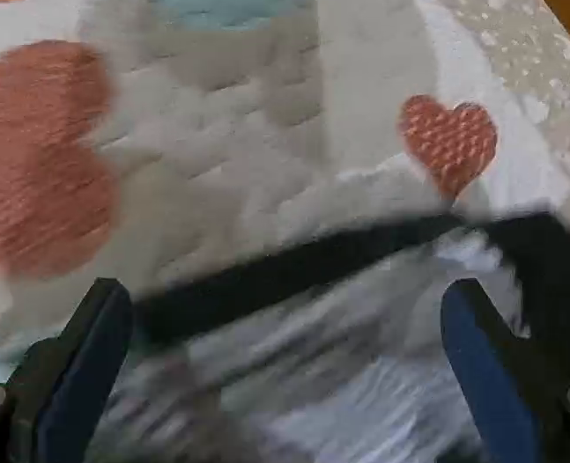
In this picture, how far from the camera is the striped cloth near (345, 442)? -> It's about 15.9 cm away.
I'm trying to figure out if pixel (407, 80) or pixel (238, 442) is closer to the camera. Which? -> Pixel (238, 442), by the look of it.
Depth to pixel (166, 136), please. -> Approximately 18.4 cm.
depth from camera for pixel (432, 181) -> The depth is 20.0 cm.
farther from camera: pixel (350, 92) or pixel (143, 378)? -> Pixel (350, 92) is farther.
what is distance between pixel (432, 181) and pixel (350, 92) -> The distance is about 4.6 cm.
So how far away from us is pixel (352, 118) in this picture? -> Approximately 20.0 cm.
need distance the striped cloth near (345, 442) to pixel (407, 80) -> Looks like 13.9 cm.
